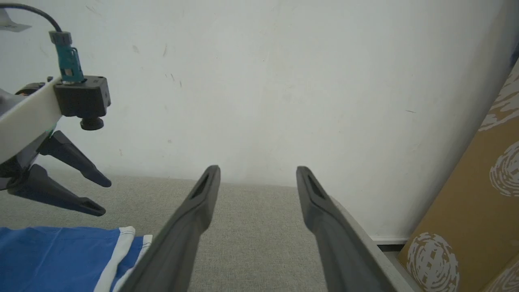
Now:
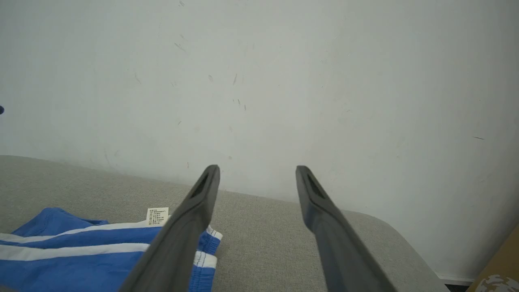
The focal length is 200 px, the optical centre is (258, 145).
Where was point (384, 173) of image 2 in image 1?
[327, 149]
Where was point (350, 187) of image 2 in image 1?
[297, 164]
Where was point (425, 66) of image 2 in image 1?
[363, 41]
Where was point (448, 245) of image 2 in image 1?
[385, 210]
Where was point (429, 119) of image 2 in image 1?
[366, 94]
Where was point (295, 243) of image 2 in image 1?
[233, 226]
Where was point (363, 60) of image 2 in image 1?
[303, 32]
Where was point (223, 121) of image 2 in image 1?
[157, 101]
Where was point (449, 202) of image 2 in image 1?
[385, 172]
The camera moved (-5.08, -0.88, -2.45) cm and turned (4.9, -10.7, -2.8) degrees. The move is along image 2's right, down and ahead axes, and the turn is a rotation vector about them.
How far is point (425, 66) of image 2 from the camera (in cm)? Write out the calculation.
Match in image 1: (363, 41)
Lens distortion: too large to triangulate
Depth ~ 45.9 cm
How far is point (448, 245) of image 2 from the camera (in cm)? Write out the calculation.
Match in image 1: (385, 210)
Lens distortion: too large to triangulate
Depth ~ 62.9 cm
